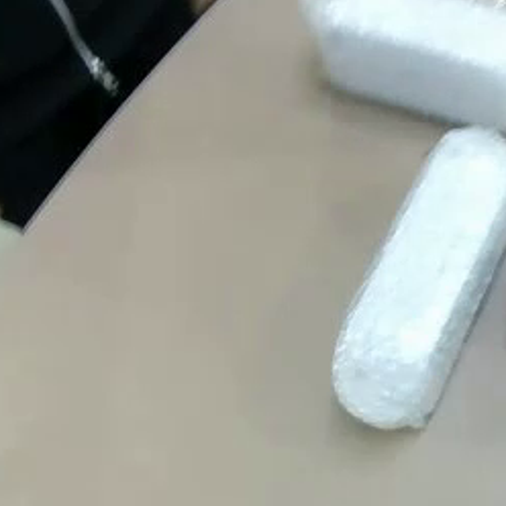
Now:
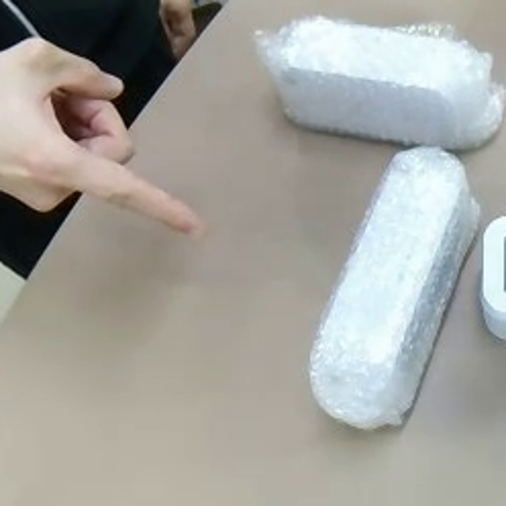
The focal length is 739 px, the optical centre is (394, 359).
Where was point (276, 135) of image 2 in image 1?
[310, 99]
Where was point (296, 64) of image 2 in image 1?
[344, 21]
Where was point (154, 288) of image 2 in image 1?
[164, 252]
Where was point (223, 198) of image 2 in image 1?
[247, 162]
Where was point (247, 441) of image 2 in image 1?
[254, 428]
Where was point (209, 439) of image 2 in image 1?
[212, 422]
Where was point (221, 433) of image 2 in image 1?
[226, 417]
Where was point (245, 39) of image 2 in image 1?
out of view
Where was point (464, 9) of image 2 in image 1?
out of view
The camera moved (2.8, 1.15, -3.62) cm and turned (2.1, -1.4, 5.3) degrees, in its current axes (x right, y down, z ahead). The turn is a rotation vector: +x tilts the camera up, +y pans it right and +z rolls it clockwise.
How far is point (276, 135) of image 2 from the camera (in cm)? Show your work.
Match in image 1: (310, 99)
Lens distortion: too large to triangulate
Depth ≈ 56.5 cm
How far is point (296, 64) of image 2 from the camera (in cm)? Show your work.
Match in image 1: (344, 21)
Lens distortion: too large to triangulate
Depth ≈ 49.1 cm
